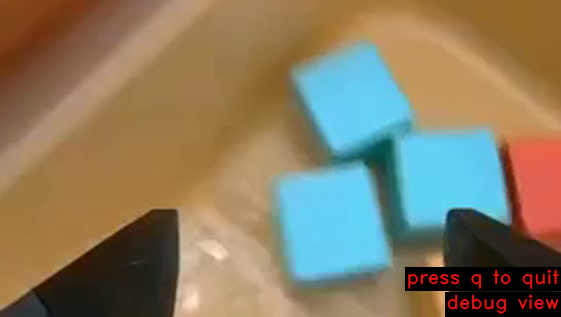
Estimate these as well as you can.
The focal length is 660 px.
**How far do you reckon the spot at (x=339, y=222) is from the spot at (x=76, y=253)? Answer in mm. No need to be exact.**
75 mm

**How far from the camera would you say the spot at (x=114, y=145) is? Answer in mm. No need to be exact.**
167 mm

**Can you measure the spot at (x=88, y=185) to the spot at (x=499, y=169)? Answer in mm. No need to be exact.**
117 mm

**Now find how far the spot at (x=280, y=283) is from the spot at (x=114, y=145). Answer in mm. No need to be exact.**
75 mm

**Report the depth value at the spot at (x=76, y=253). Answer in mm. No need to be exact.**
186 mm

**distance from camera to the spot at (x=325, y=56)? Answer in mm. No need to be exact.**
230 mm

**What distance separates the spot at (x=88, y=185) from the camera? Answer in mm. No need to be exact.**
170 mm

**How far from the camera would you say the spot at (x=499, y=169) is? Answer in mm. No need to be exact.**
195 mm

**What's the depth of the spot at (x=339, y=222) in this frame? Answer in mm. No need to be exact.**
188 mm

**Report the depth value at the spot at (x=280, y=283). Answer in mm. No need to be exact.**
211 mm

